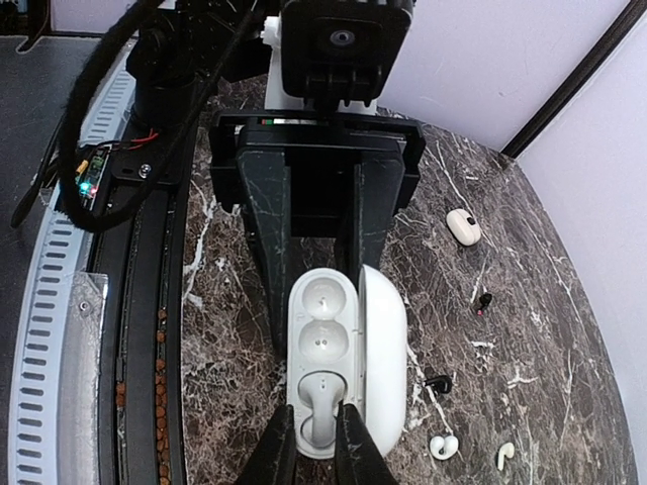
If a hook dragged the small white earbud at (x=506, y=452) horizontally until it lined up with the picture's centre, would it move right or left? left
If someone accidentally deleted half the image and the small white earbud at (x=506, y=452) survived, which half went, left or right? left
